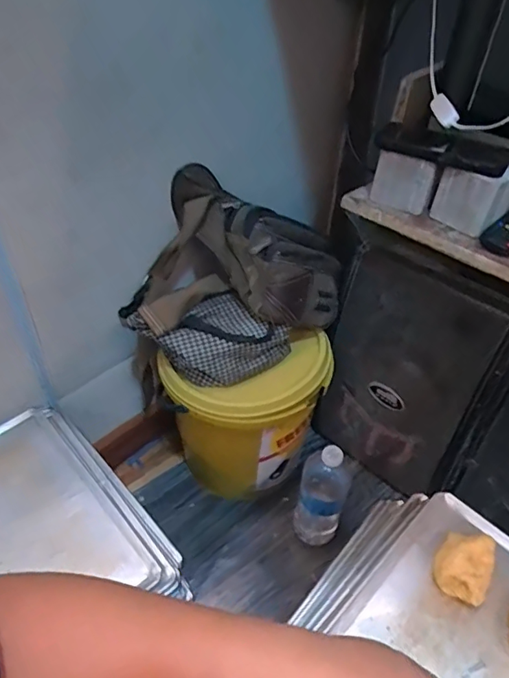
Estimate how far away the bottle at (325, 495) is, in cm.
82.6
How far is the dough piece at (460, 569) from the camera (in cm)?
43.4
